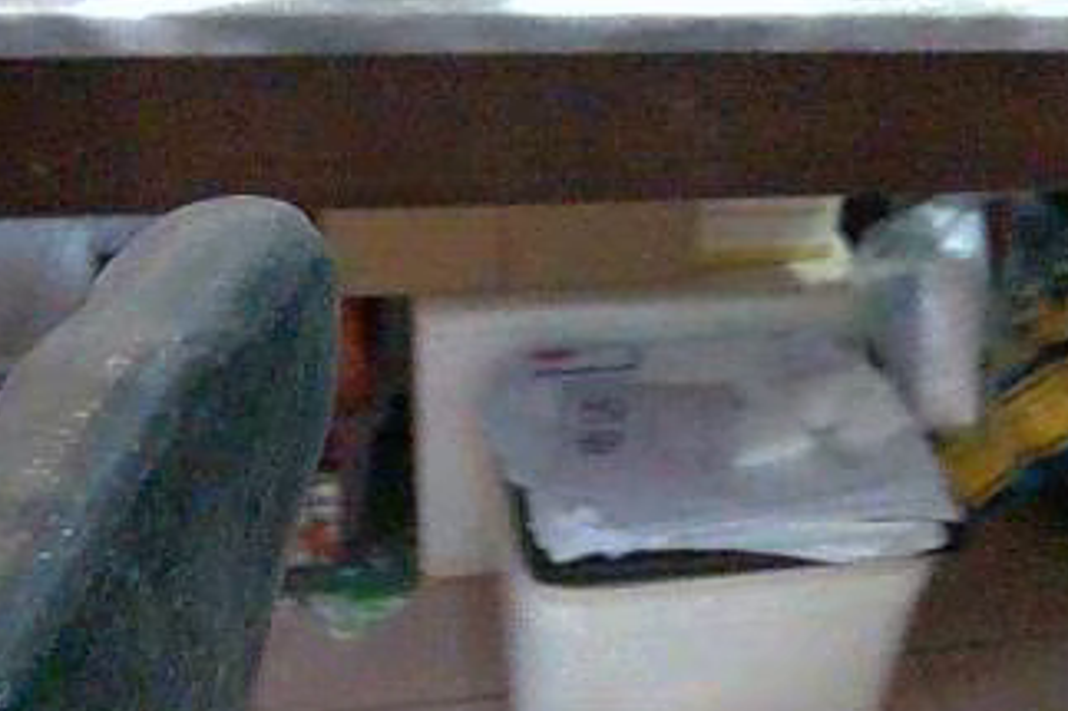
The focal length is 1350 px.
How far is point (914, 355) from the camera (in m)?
1.088
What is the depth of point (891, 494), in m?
0.955
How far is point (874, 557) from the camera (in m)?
0.953
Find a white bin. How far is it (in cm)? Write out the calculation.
Pixel: (643, 669)
Opposite edges: (511, 652), (894, 664)
Size in pixels = √((894 − 511)² + (664 − 652)²) = 383 px
True size ≈ 29.5 cm
Distance from the camera = focal length × true size ÷ size in pixels = 1350 × 29.5 ÷ 383 = 104.0 cm
